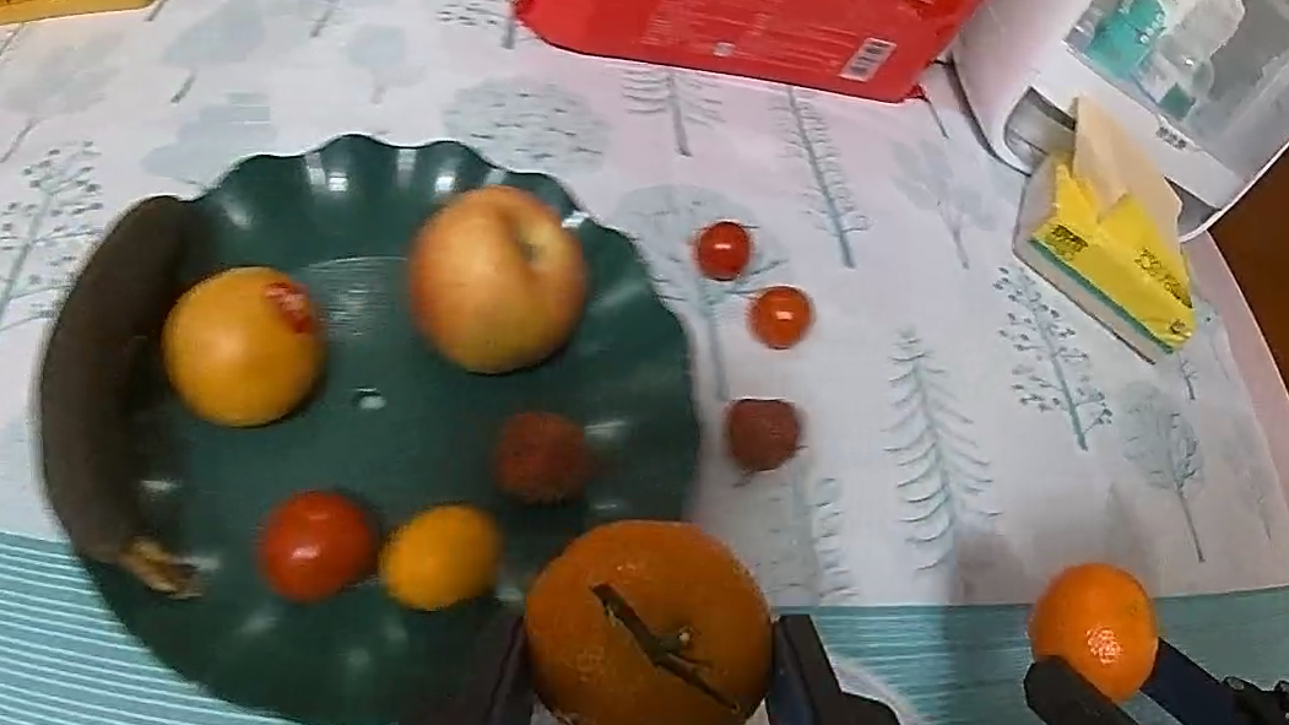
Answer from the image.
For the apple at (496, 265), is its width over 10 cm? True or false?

false

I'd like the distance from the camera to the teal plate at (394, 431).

26.0 cm

